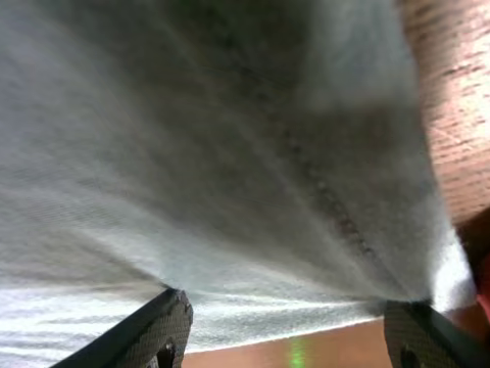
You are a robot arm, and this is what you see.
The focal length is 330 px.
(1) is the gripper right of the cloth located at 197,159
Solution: Yes.
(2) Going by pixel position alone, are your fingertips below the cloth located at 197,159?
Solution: Yes.
